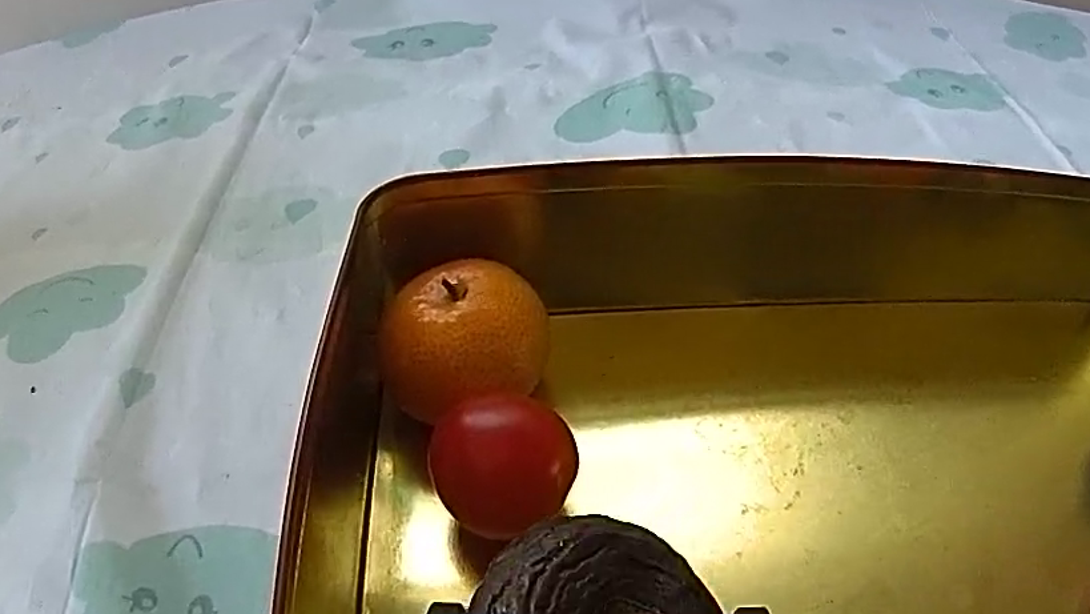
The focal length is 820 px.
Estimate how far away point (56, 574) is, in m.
0.167
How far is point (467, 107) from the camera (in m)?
0.306
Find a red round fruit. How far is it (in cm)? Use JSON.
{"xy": [498, 453], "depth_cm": 16.4}
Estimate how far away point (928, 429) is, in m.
0.200
